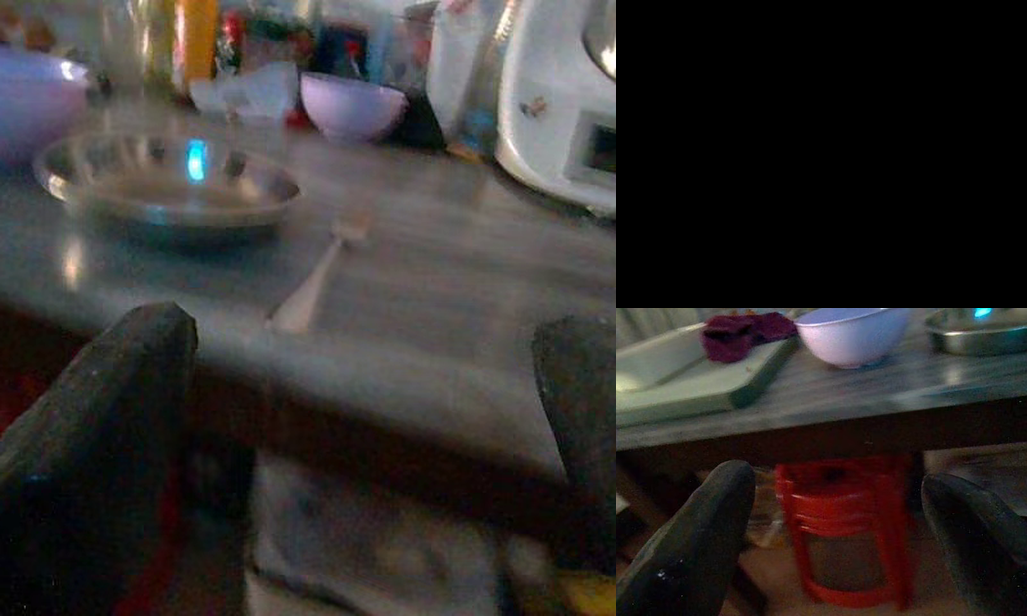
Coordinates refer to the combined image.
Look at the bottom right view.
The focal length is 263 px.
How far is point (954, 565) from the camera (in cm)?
8.1
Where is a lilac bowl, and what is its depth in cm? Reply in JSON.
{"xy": [853, 334], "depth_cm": 26.6}
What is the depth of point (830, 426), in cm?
27.1
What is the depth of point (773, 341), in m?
0.46
